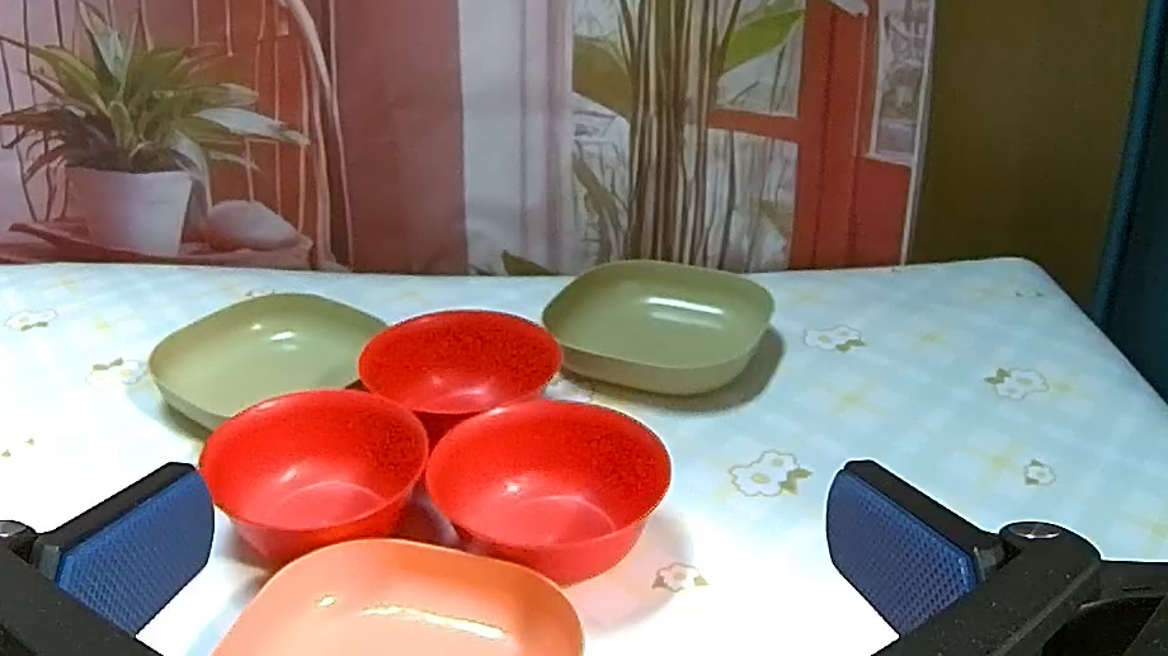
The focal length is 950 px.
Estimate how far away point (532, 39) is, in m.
0.777
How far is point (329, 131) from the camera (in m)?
0.829
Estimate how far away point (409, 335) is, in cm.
58.6
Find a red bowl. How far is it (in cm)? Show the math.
Pixel: (552, 490)
Endpoints: (445, 437), (645, 521)
Span in pixels = √((645 − 445)² + (521 − 437)²) = 217 px
Physical span ≈ 10.9 cm
Distance = focal length × physical span / span in pixels = 950 × 10.9 / 217 = 47.7 cm
